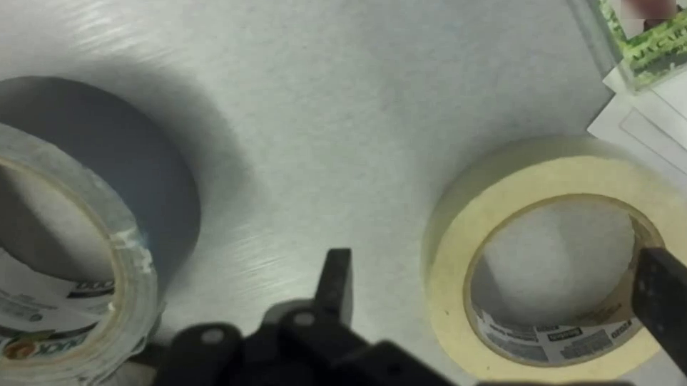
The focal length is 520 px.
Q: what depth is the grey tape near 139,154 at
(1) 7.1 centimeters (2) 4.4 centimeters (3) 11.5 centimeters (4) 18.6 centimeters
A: 4
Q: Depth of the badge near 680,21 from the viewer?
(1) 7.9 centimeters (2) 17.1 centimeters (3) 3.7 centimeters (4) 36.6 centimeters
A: 2
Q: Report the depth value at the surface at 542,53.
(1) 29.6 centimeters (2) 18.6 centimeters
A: 2
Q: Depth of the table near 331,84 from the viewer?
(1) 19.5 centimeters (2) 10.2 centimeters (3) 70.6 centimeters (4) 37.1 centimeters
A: 1
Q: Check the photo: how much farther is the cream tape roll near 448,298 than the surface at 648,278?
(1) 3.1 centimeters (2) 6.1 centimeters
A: 2
